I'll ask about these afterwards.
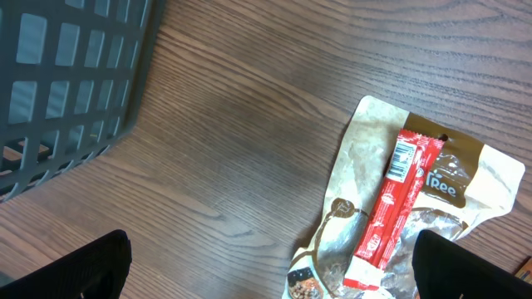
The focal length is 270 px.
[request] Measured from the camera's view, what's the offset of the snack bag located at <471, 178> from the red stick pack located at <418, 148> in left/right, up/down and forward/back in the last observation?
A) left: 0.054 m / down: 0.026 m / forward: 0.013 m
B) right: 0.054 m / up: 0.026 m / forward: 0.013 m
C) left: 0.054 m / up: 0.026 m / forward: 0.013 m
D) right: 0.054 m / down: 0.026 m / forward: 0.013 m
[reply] D)
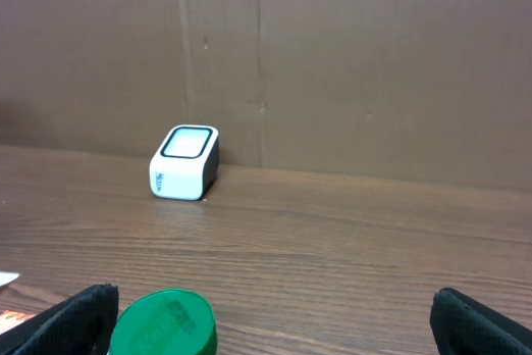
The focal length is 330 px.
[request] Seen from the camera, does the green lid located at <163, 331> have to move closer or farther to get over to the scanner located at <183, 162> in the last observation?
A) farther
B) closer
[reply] A)
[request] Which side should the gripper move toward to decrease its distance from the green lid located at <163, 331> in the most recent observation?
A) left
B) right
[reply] A)
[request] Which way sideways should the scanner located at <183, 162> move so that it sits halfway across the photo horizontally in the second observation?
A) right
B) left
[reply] A)
